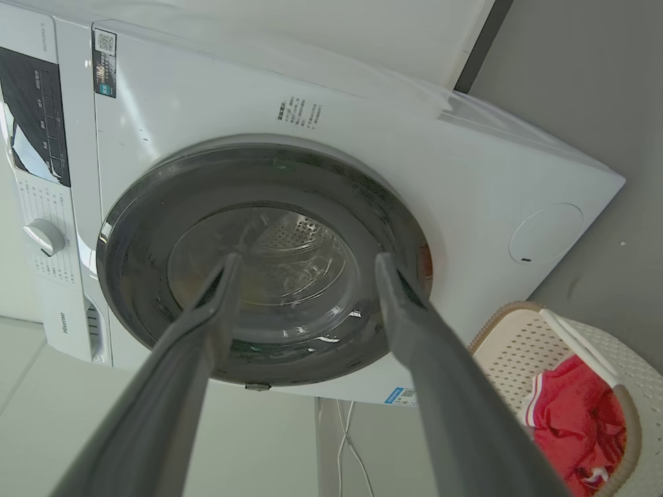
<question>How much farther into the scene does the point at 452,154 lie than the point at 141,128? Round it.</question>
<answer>around 6 cm</answer>
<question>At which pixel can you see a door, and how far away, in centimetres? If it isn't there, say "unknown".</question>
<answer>266,262, 59 cm</answer>
